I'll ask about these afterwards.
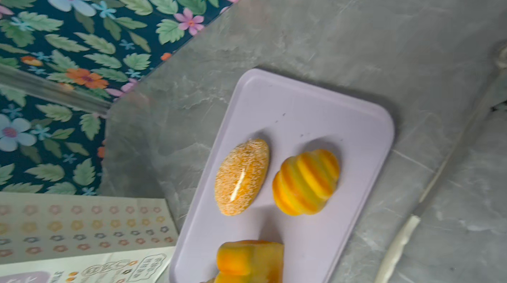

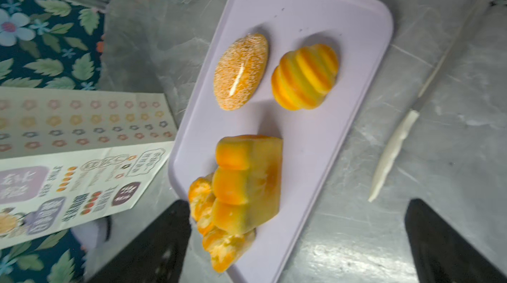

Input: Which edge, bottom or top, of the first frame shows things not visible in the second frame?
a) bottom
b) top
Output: b
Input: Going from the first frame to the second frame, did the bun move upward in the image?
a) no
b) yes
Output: b
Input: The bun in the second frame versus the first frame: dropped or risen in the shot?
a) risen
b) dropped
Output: a
